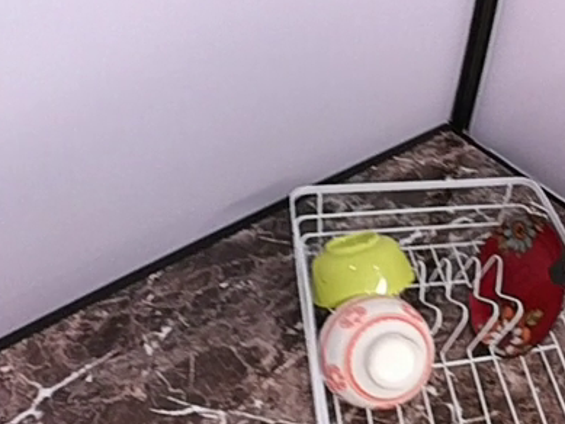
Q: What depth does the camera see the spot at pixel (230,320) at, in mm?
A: About 571mm
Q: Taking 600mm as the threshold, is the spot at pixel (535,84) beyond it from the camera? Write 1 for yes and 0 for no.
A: 1
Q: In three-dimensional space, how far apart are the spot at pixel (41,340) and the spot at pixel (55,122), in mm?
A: About 262mm
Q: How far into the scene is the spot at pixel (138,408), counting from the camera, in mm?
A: About 487mm
